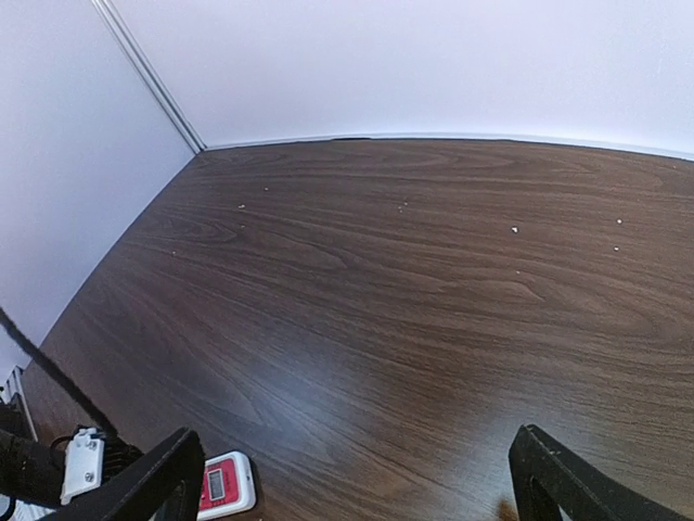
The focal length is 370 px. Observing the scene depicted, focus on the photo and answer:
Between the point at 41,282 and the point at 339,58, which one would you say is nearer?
the point at 339,58

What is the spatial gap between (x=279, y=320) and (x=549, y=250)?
28.3cm

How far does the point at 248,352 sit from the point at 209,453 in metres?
0.115

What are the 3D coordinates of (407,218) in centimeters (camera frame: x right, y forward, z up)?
(6.3, 41.5, 4.5)

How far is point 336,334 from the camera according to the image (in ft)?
1.135

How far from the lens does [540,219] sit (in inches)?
13.55

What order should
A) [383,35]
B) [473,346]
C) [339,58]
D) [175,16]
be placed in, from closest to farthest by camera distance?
[473,346]
[383,35]
[339,58]
[175,16]

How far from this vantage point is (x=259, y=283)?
434 mm

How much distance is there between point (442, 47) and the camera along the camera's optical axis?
423mm

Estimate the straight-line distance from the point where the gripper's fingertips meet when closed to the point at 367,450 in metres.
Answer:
0.194

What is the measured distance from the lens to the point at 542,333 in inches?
10.62

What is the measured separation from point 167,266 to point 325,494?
0.443 metres

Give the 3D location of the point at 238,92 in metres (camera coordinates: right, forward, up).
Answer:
(-0.232, 0.673, 0.336)

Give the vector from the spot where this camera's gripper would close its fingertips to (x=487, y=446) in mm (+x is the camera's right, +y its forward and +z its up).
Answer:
(96, 139, -82)

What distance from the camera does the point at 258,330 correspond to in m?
0.385

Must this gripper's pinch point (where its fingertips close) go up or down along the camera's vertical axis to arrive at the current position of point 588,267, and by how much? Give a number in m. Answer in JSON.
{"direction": "up", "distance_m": 0.046}

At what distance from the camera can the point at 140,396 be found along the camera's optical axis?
1.250 ft

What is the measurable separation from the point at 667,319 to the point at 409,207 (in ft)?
0.989

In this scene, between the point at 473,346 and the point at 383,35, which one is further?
the point at 383,35

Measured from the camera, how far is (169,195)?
29.08 inches

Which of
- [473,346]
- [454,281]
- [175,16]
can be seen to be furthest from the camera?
[175,16]

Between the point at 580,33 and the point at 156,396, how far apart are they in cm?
65.6

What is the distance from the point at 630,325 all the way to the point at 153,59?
988mm

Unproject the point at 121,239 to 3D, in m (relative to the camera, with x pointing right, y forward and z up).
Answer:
(-0.511, 0.708, 0.042)

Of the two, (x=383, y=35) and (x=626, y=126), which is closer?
(x=626, y=126)

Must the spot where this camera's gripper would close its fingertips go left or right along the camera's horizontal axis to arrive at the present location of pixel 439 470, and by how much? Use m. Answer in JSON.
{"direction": "right", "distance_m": 0.062}

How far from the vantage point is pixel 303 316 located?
14.79 inches
